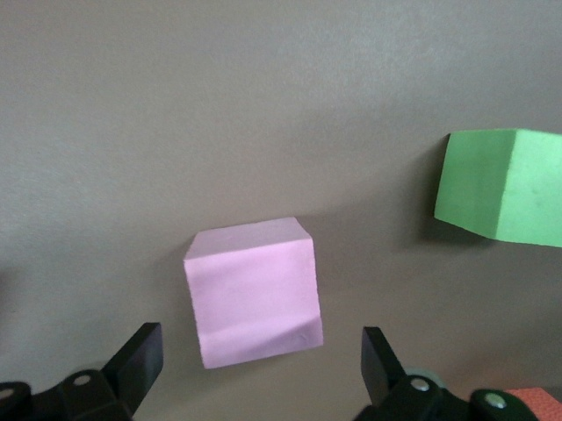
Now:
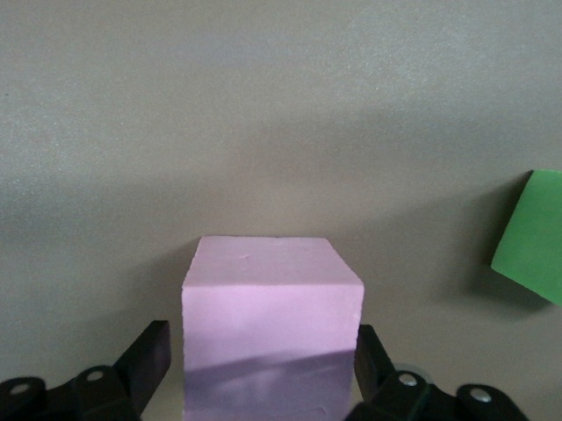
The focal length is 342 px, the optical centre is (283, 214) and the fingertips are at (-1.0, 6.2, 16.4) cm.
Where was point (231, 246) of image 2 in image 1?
[219, 233]
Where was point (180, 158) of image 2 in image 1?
[171, 175]
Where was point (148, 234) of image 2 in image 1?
[157, 237]
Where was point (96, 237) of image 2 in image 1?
[118, 246]
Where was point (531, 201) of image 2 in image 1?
[452, 157]
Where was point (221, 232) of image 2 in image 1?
[212, 226]
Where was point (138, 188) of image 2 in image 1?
[143, 203]
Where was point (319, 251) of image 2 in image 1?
[286, 225]
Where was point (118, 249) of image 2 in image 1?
[137, 253]
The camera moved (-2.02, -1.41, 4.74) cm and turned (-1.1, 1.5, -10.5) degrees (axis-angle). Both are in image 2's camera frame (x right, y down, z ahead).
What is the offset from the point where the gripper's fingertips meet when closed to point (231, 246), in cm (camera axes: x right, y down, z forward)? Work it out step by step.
In image 1: (219, 233)
Lens distortion: small
Corrected for the turn = (219, 233) rotated by (1.1, -1.5, 10.5) degrees = (208, 214)
Parallax in y = 214 - 246 = -32 px
Pixels from centre = 214 - 214 = 0 px
Depth = (focal length * move down - pixels from centre * move ahead) / parallax = (342 * (-1.41) - 0 * 4.74) / (-32) = (-482.22 - 0) / (-32) = -482.22 / (-32) = 15.1 cm
Right of the camera = (x - centre x) * depth / focal length = (231 - 283) * 15.1 / 342 = -2.3 cm
Down from the camera = (y - centre y) * depth / focal length = (246 - 214) * 15.1 / 342 = 1.4 cm
From the fingertips = (right, down, depth) - fingertips = (-2.3, 1.4, 15.1) - (-1.0, 6.2, 16.4) = (-1.3, -4.8, -1.3) cm
Between the fingers? no
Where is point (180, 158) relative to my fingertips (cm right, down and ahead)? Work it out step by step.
In image 1: (171, 175)
Lens distortion: small
Corrected for the turn = (171, 175) rotated by (1.1, -1.5, 10.5) degrees = (170, 147)
Parallax in y = 147 - 158 = -11 px
Pixels from centre = 147 - 214 = -67 px
Depth = (focal length * move down - pixels from centre * move ahead) / parallax = (342 * (-1.41) - (-67) * 4.74) / (-11) = (-482.22 - (-317.58)) / (-11) = -164.64 / (-11) = 15.0 cm
Right of the camera = (x - centre x) * depth / focal length = (180 - 283) * 15.0 / 342 = -4.5 cm
Down from the camera = (y - centre y) * depth / focal length = (158 - 214) * 15.0 / 342 = -2.5 cm
From the fingertips = (right, down, depth) - fingertips = (-4.5, -2.5, 15.0) - (-1.0, 6.2, 16.4) = (-3.5, -8.7, -1.4) cm
Between the fingers? no
